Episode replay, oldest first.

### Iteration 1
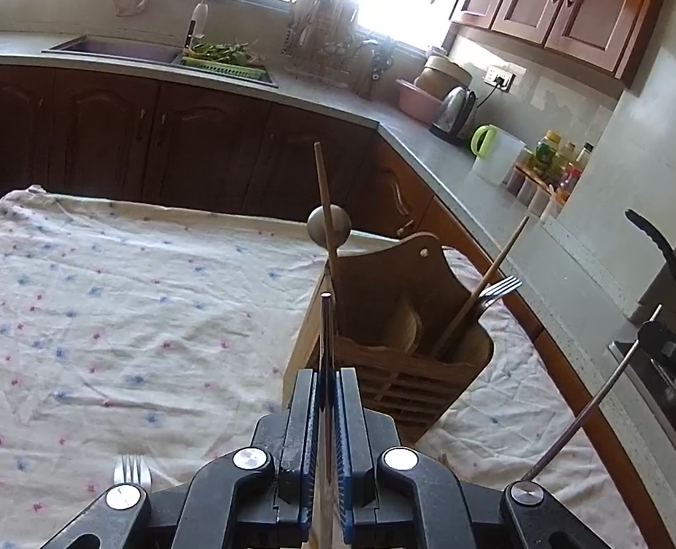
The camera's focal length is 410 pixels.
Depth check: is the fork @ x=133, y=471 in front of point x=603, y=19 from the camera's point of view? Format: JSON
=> {"answer": true}
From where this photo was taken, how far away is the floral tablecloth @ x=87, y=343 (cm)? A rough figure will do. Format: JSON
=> {"answer_cm": 33}
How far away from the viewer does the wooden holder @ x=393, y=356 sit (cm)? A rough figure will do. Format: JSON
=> {"answer_cm": 31}
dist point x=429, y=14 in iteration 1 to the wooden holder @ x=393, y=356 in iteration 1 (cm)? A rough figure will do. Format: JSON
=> {"answer_cm": 194}
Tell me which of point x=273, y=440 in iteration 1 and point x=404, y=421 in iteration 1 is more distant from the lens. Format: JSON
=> {"answer": "point x=404, y=421 in iteration 1"}

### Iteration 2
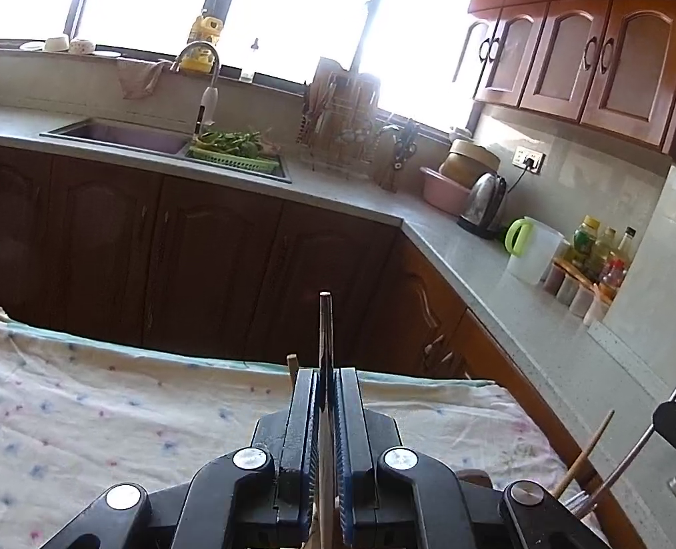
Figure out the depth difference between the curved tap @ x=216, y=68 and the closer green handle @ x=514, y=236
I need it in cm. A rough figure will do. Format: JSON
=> {"answer_cm": 33}
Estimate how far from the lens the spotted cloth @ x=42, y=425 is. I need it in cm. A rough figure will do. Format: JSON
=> {"answer_cm": 30}
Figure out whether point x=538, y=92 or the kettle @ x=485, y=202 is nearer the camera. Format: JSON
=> {"answer": "point x=538, y=92"}
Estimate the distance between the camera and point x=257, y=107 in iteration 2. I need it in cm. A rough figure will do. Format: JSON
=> {"answer_cm": 150}
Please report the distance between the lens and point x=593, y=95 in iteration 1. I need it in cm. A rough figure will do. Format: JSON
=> {"answer_cm": 111}
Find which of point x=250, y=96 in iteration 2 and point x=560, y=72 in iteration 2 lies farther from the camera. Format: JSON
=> {"answer": "point x=250, y=96 in iteration 2"}
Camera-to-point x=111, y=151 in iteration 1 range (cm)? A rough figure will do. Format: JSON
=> {"answer_cm": 114}
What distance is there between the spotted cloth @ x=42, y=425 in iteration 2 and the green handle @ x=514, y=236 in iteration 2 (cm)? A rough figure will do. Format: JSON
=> {"answer_cm": 106}
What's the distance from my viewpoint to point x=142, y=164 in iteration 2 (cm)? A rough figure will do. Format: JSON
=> {"answer_cm": 101}
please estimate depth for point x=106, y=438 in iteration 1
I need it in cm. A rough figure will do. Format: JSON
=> {"answer_cm": 27}
